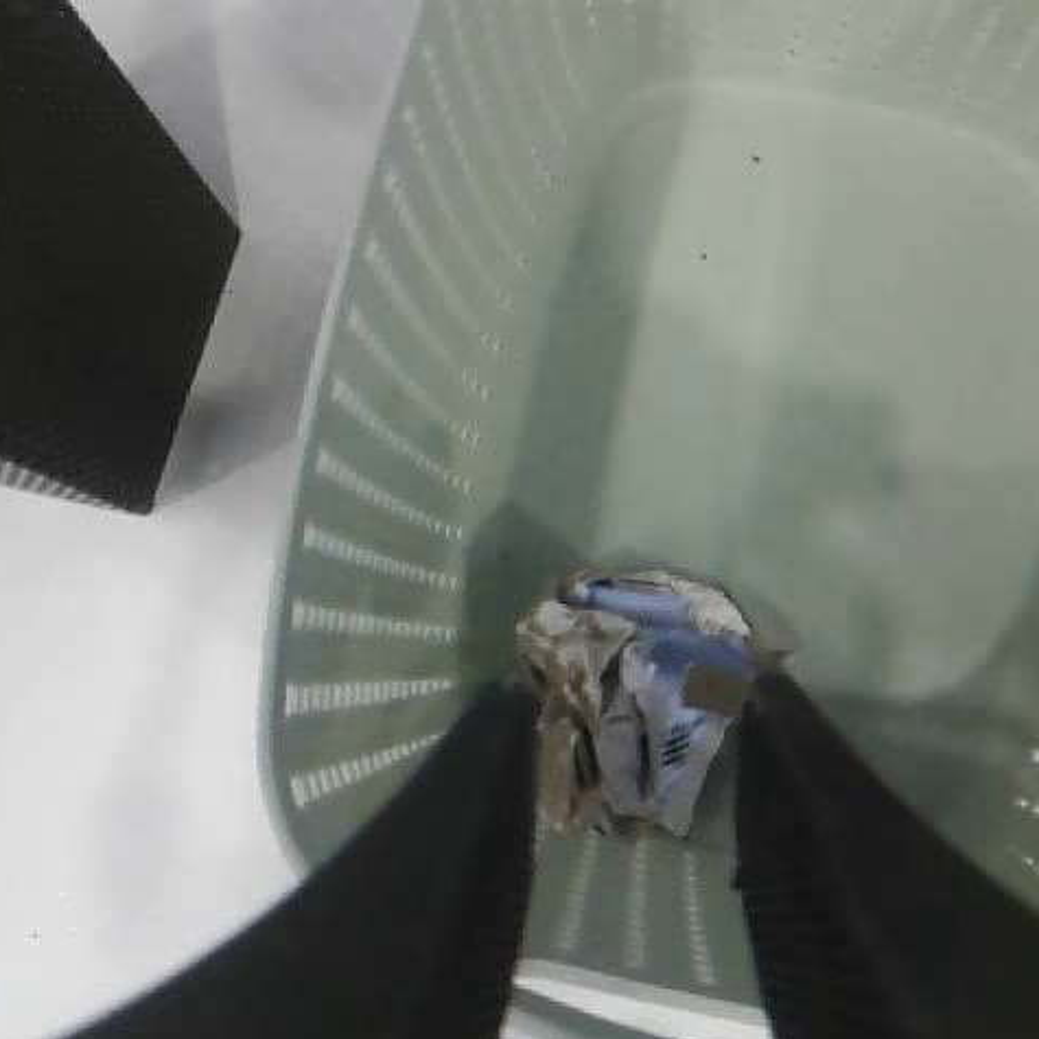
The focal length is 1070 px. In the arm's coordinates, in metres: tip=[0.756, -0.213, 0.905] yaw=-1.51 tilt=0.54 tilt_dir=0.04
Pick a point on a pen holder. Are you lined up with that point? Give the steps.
Pen holder: pixel (57, 243)
Where the gripper would land: (618, 665)
Error right in the picture ≈ -0.093 m
Error up in the picture ≈ 0.072 m
Picture right, in the arm's axes = (cos(yaw), sin(yaw)) = (cos(-1.51), sin(-1.51)) = (0.061, -0.998)
Picture up, in the arm's axes = (-sin(yaw), cos(yaw)) = (0.998, 0.061)
Move = error right × picture right + error up × picture up = -0.093 × (0.061, -0.998) + 0.072 × (0.998, 0.061) = (0.066, 0.097) m
New position = tip + move = (0.756, -0.213) + (0.066, 0.097) = (0.822, -0.116) m
Distance to move = √(0.066² + 0.097²) = 0.117 m
Lined up (within 0.02 m)? 0.117 ≥ 0.02, so no
